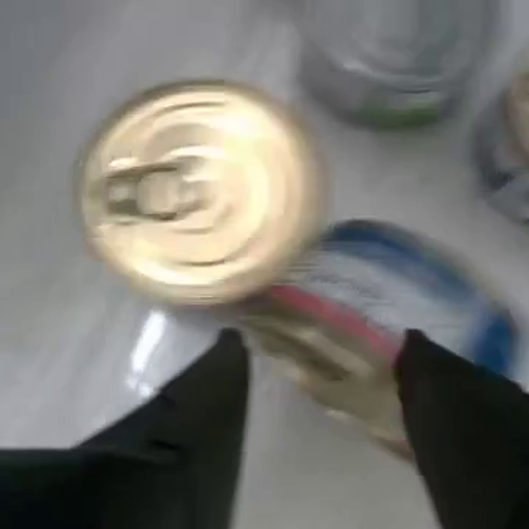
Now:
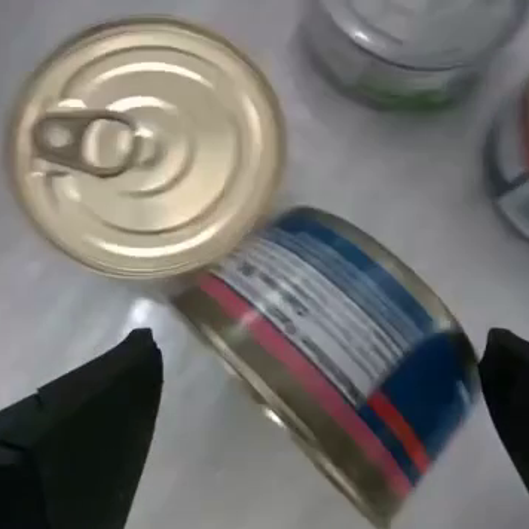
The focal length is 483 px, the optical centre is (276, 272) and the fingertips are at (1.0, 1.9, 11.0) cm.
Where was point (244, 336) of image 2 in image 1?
[331, 326]
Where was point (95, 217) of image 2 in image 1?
[162, 256]
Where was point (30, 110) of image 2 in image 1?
[92, 173]
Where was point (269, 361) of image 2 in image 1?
[359, 346]
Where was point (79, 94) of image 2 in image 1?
[130, 153]
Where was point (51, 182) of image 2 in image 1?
[119, 231]
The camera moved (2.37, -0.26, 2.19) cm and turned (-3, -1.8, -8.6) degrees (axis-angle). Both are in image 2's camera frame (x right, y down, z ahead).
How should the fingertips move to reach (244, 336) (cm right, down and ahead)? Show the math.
In image 1: (331, 326)
Lens distortion: small
Without the rotation = (331, 326) rotated by (3, 1.8, 8.6) degrees = (339, 309)
Disparity in x = 339 - 244 = 95 px
Pixels from centre = 339 - 276 = 63 px
Depth = (focal length * move right - pixels from centre * move ahead) / disparity = (483 * 2.37 - 63 * 2.19) / 95 = (1144.71 - 137.97) / 95 = 1006.74 / 95 = 10.6 cm
Right of the camera = (x - centre x) * depth / focal length = (244 - 276) * 10.6 / 483 = -0.7 cm
Down from the camera = (y - centre y) * depth / focal length = (336 - 272) * 10.6 / 483 = 1.4 cm
Offset = (right, down, depth) - fingertips = (-0.7, 1.4, 10.6) - (1.0, 1.9, 11.0) = (-1.7, -0.5, -0.4) cm
Between the fingers? yes
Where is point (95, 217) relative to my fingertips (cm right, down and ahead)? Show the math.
In image 1: (162, 256)
Lens distortion: small
Without the rotation = (162, 256) rotated by (3, 1.8, 8.6) degrees = (183, 215)
Disparity in x = 183 - 95 = 88 px
Pixels from centre = 183 - 276 = -93 px
Depth = (focal length * move right - pixels from centre * move ahead) / disparity = (483 * 2.37 - (-93) * 2.19) / 88 = (1144.71 - (-203.67)) / 88 = 1348.38 / 88 = 15.3 cm
Right of the camera = (x - centre x) * depth / focal length = (95 - 276) * 15.3 / 483 = -5.7 cm
Down from the camera = (y - centre y) * depth / focal length = (217 - 272) * 15.3 / 483 = -1.7 cm
Offset = (right, down, depth) - fingertips = (-5.7, -1.7, 15.3) - (1.0, 1.9, 11.0) = (-6.7, -3.6, 4.3) cm
Between the fingers? no
